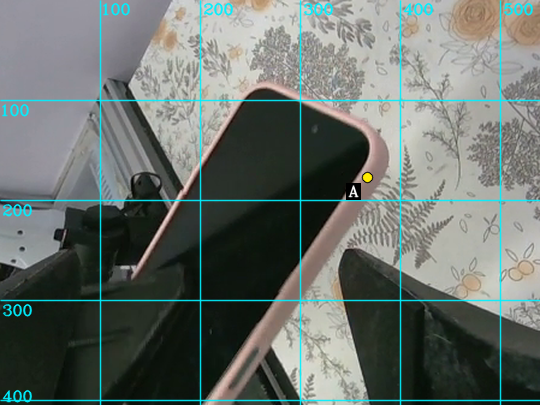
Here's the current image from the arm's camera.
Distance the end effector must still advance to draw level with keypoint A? approximately 2.6 centimeters
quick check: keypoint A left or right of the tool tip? right
